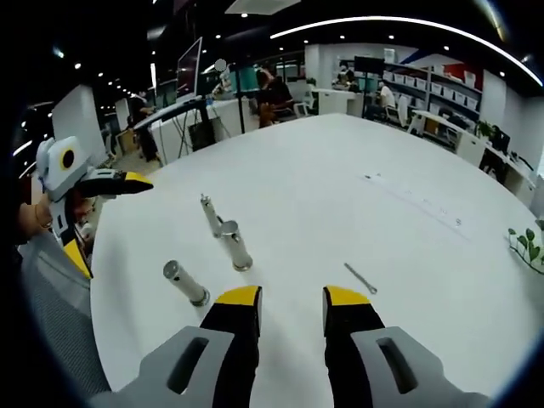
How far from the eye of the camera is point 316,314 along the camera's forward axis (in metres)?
0.157

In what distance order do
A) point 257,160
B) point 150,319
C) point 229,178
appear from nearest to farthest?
point 150,319, point 229,178, point 257,160

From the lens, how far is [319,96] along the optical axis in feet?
10.012

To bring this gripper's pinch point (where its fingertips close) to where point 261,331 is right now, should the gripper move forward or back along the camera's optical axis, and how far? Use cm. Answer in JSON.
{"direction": "forward", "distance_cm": 2.0}

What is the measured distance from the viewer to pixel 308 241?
23.3 centimetres

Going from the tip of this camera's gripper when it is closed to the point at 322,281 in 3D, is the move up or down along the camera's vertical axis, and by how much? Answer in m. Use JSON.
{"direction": "down", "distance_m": 0.022}

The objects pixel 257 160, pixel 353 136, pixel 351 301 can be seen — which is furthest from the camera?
pixel 353 136

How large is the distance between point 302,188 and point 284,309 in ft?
0.717

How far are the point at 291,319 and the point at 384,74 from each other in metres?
5.831

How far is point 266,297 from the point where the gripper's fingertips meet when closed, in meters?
0.065

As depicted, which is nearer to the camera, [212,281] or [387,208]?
[212,281]

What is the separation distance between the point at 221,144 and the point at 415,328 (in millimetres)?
662

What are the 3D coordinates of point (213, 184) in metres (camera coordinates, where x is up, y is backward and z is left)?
(0.049, -0.360, 0.147)

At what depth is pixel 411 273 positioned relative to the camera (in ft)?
0.579

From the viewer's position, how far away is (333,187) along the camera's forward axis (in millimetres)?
327

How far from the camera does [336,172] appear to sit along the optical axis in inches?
14.50

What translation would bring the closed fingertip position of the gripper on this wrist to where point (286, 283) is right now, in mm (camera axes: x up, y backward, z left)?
(-23, -63, 1)

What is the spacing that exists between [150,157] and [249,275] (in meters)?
3.815

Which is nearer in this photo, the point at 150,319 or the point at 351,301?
the point at 351,301

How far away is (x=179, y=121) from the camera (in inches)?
59.28

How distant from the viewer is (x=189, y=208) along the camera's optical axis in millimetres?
300

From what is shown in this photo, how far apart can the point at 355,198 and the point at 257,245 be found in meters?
0.185

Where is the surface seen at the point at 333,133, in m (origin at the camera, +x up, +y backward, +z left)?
(0.267, -0.594, -0.180)

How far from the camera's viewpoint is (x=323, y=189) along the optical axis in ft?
1.054

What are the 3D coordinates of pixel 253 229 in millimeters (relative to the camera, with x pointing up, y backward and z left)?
(-33, -254, 43)

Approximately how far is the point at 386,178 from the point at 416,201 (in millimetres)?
88
